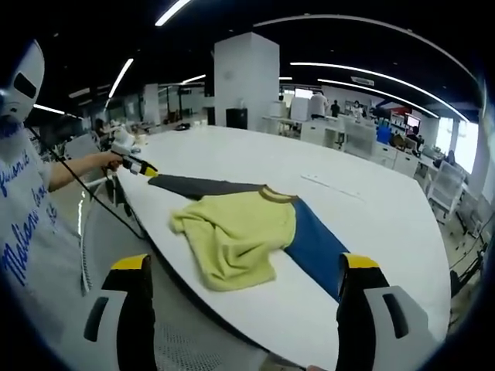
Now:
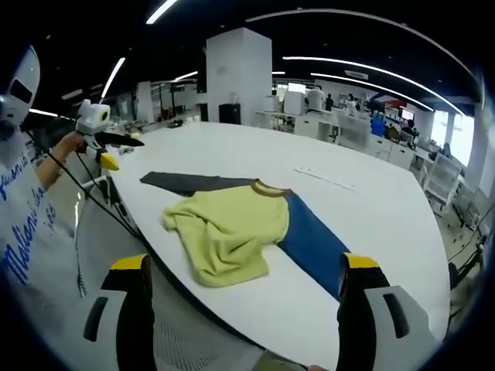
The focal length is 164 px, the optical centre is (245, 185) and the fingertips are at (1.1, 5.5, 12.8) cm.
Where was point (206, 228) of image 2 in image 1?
[214, 232]
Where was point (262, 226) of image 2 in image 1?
[270, 232]
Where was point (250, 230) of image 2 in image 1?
[258, 236]
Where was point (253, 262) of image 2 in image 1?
[260, 267]
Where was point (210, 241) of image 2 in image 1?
[219, 245]
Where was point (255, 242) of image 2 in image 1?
[263, 248]
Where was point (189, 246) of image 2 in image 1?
[197, 249]
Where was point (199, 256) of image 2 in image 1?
[208, 260]
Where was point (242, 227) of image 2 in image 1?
[250, 232]
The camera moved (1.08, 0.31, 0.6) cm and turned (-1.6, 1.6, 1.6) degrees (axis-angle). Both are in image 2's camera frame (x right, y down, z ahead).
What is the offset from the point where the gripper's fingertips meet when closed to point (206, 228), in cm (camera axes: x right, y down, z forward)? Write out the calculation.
In image 1: (214, 232)
Lens distortion: small
Corrected for the turn = (214, 232) rotated by (1.6, -1.6, -1.6) degrees = (211, 228)
Disparity in x = 211 - 206 = 5 px, too small to triangulate
Depth ≈ 36.6 cm
Right of the camera ≈ -9.1 cm
Down from the camera ≈ 9.9 cm
Offset = (right, down, depth) - fingertips = (-9.1, 9.9, 36.6) - (1.1, 5.5, 12.8) = (-10.2, 4.4, 23.8) cm
If I closed now, would that point be between the fingertips? no
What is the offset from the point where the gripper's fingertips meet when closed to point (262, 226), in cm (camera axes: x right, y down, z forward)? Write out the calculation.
In image 1: (270, 232)
Lens distortion: small
Corrected for the turn = (270, 232) rotated by (1.6, -1.6, -1.6) degrees = (266, 226)
Disparity in x = 266 - 262 = 4 px, too small to triangulate
Depth ≈ 35.0 cm
Right of the camera ≈ 3.8 cm
Down from the camera ≈ 9.0 cm
Offset = (right, down, depth) - fingertips = (3.8, 9.0, 35.0) - (1.1, 5.5, 12.8) = (2.7, 3.5, 22.2) cm
If I closed now, would that point be between the fingertips? no
